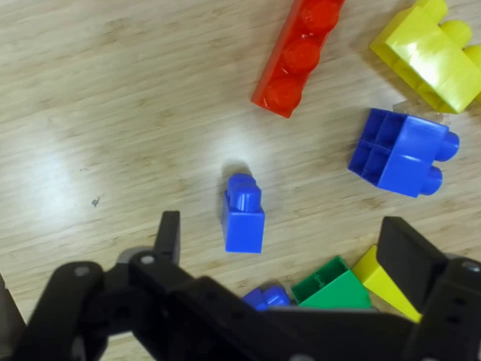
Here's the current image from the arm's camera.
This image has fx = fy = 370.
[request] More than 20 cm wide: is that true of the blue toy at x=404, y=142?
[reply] Nope
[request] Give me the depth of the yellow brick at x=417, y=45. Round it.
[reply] 30 cm
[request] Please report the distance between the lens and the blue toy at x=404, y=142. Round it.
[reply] 29 cm
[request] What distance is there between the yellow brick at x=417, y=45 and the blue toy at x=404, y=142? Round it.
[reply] 8 cm
